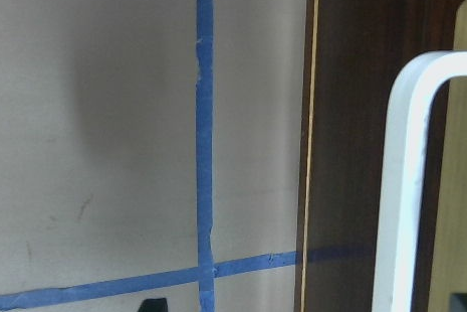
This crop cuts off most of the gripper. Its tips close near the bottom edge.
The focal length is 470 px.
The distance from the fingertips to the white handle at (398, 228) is 4.2cm.
